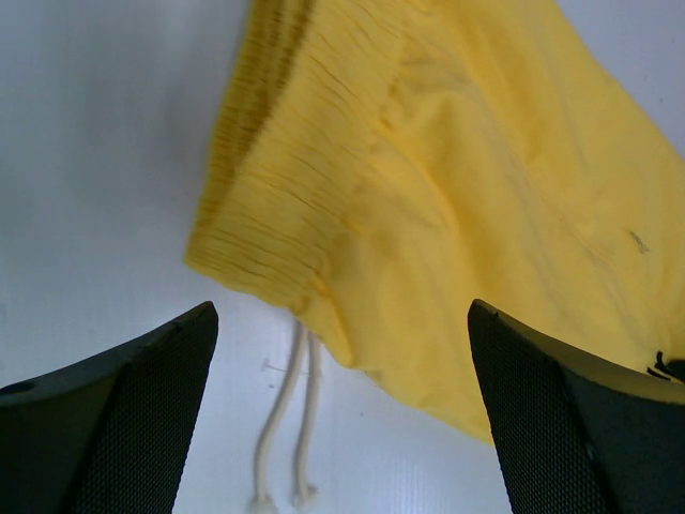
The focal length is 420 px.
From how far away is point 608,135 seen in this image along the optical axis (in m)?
0.34

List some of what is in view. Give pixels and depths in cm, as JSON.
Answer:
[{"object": "white drawstring", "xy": [306, 429], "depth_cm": 24.5}]

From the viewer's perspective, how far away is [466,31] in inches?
9.74

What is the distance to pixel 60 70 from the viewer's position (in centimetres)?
17.5

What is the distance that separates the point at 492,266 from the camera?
0.27 metres

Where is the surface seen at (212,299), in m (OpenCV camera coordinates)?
(-0.064, 0.021, 0.213)

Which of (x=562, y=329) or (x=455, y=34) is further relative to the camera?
(x=562, y=329)

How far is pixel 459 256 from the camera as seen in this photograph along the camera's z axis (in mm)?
262

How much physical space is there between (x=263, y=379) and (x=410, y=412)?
107 mm

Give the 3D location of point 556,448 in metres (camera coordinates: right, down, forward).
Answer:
(0.046, 0.040, 0.089)

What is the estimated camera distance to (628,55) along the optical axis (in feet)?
1.17

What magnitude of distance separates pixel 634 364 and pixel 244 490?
0.37 metres

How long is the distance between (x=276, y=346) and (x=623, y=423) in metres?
0.18

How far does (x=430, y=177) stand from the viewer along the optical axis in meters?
0.25

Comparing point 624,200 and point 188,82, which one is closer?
point 188,82

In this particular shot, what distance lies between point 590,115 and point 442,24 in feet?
0.54

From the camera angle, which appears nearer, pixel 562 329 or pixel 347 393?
pixel 347 393

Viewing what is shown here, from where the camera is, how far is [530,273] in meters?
0.28
